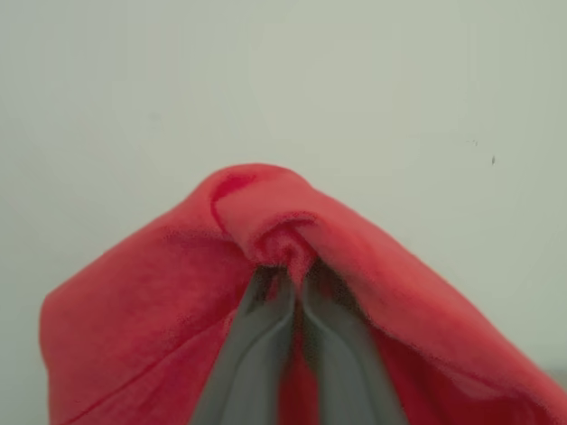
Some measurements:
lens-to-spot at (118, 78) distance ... 368mm
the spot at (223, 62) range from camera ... 382mm
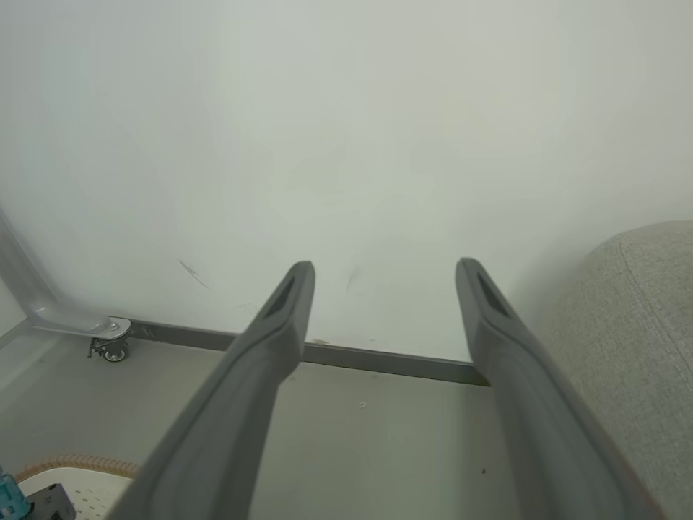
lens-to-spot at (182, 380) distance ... 624mm
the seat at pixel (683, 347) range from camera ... 190mm
